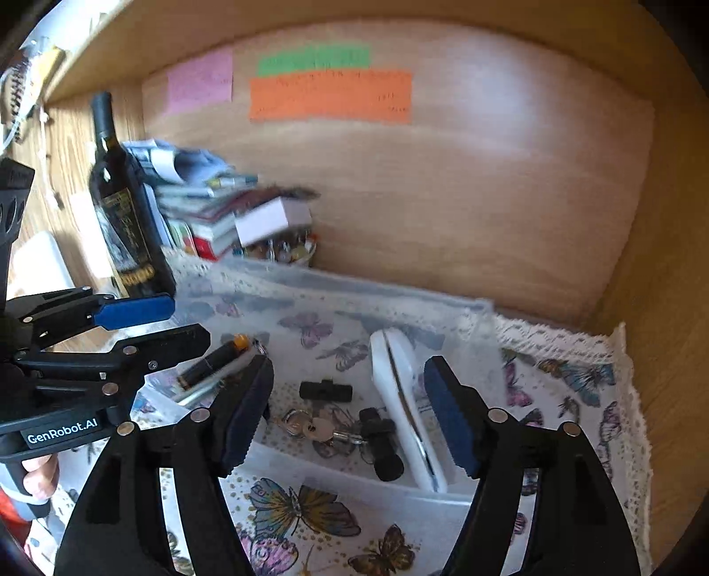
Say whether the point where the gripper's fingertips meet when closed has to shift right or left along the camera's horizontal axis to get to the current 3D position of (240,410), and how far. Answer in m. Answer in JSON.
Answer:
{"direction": "left", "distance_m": 0.035}

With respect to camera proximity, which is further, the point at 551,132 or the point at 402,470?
the point at 551,132

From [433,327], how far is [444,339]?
0.02 metres

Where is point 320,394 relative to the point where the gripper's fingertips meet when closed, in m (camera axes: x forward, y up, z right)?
(0.085, -0.046, -0.023)

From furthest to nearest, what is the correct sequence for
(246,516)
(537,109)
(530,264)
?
(530,264) > (537,109) > (246,516)

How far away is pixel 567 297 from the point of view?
288 millimetres

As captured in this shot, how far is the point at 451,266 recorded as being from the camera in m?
0.33

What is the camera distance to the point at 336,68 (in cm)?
22.8

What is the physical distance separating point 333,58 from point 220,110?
0.18 metres

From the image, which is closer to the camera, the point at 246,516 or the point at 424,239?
the point at 246,516

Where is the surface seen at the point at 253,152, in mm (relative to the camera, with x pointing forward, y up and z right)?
(323, 193, -129)

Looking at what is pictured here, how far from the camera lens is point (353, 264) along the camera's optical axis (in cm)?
37.7

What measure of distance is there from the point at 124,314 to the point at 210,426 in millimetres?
117

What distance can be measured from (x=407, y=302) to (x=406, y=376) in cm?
10.7

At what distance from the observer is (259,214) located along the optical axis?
29.2cm

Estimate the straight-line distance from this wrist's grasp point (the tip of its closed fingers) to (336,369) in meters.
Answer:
0.12

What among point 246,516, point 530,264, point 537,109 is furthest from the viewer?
point 530,264

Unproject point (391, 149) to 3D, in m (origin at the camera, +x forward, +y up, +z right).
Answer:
(0.274, 0.162, 0.050)

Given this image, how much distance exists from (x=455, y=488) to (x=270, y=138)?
0.42m

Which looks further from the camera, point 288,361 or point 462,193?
point 462,193

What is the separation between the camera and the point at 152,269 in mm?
276

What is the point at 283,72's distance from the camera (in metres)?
0.24

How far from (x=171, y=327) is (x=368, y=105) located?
33.1 cm

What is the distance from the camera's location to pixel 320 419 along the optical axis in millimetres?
199

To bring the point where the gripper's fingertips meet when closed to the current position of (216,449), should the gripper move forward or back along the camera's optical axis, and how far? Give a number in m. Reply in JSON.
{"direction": "back", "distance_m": 0.068}

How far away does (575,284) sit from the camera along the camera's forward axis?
0.27 metres

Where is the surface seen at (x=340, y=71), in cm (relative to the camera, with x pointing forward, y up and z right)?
(23.0, 24.7, -0.8)
